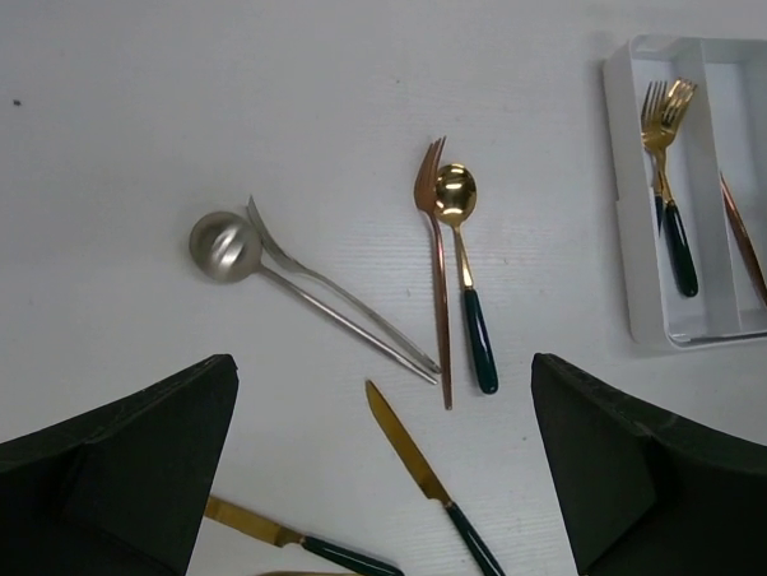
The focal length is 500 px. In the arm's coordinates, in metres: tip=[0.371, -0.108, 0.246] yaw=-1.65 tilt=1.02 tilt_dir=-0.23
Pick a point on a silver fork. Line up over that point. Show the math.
Silver fork: at (289, 264)
Spot straight below the gripper: (321, 367)
Gap right in the image ≈ -0.025 m
Gap up in the image ≈ 0.077 m
Image right, in the arm's axes = (cos(yaw), sin(yaw)) = (cos(-1.65), sin(-1.65)) = (-0.079, -0.997)
Image up, in the arm's axes = (-sin(yaw), cos(yaw)) = (0.997, -0.079)
Move = gap right × image right + gap up × image up = -0.025 × (-0.079, -0.997) + 0.077 × (0.997, -0.079) = (0.079, 0.019) m
Goal = tip + move = (0.371, -0.108) + (0.079, 0.019) = (0.450, -0.089) m
Length of the move = √(0.079² + 0.019²) = 0.081 m
Lined up already (within 0.02 m)? 0.081 ≥ 0.02, so no
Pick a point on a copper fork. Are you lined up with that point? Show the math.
Copper fork: at (426, 179)
Spot straight below the gripper: (321, 367)
Gap right in the image ≈ 0.080 m
Gap up in the image ≈ 0.147 m
Image right, in the arm's axes = (cos(yaw), sin(yaw)) = (cos(-1.65), sin(-1.65)) = (-0.079, -0.997)
Image up, in the arm's axes = (-sin(yaw), cos(yaw)) = (0.997, -0.079)
Move = gap right × image right + gap up × image up = 0.080 × (-0.079, -0.997) + 0.147 × (0.997, -0.079) = (0.140, -0.091) m
Goal = tip + move = (0.371, -0.108) + (0.140, -0.091) = (0.511, -0.199) m
Length of the move = √(0.140² + (-0.091)²) = 0.167 m
Lined up (within 0.02 m)? 0.167 ≥ 0.02, so no
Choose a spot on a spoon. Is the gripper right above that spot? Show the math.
Spoon: at (454, 181)
Spot straight below the gripper: (321, 367)
Gap right in the image ≈ 0.100 m
Gap up in the image ≈ 0.144 m
Image right, in the arm's axes = (cos(yaw), sin(yaw)) = (cos(-1.65), sin(-1.65)) = (-0.079, -0.997)
Image up, in the arm's axes = (-sin(yaw), cos(yaw)) = (0.997, -0.079)
Move = gap right × image right + gap up × image up = 0.100 × (-0.079, -0.997) + 0.144 × (0.997, -0.079) = (0.136, -0.111) m
Goal = tip + move = (0.371, -0.108) + (0.136, -0.111) = (0.507, -0.219) m
Length of the move = √(0.136² + (-0.111)²) = 0.176 m
Lined up (within 0.02 m)? 0.176 ≥ 0.02, so no
